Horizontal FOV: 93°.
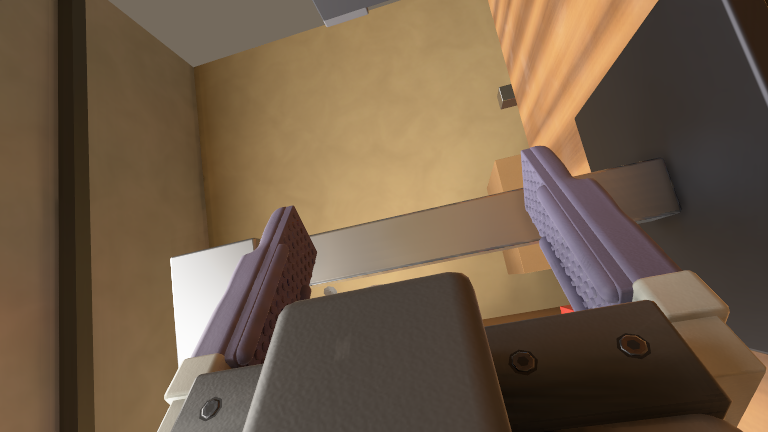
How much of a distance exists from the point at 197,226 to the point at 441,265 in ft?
7.918

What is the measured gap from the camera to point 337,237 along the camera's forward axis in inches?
8.49

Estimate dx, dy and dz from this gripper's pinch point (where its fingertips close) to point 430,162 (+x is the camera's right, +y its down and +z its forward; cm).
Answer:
(42.2, -49.3, 325.2)

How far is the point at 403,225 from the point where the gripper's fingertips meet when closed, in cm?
5.2

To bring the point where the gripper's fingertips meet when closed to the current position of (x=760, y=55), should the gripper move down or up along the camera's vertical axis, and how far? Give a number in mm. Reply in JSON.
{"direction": "up", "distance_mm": 51}

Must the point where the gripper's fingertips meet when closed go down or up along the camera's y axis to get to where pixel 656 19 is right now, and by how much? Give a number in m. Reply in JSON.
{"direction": "up", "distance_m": 0.087}

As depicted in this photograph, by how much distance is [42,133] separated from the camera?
7.778 ft

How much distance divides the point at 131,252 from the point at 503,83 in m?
3.453

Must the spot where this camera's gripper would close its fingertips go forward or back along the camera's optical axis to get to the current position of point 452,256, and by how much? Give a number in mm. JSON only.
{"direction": "forward", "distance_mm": 43}

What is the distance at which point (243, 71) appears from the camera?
4004mm

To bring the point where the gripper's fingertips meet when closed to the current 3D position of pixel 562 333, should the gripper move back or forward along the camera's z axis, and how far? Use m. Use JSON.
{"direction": "back", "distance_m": 0.092}

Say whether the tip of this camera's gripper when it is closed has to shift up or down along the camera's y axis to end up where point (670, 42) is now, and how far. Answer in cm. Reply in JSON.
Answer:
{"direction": "up", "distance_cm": 7.4}

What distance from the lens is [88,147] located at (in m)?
2.522

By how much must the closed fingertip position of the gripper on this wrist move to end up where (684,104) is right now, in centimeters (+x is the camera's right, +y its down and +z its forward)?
(12.4, -4.6, 0.7)

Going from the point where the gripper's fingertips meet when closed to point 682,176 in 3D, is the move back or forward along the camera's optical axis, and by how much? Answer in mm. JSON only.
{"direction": "forward", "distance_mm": 19}

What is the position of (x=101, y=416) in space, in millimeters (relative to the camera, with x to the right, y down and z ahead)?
(-1807, 1283, 2344)

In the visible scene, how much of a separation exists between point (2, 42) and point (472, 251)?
10.962ft

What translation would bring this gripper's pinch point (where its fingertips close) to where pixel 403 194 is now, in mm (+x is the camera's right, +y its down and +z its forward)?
(171, -196, 3255)

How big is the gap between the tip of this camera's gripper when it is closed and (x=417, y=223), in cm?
5.1

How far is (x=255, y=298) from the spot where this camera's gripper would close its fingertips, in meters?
0.074
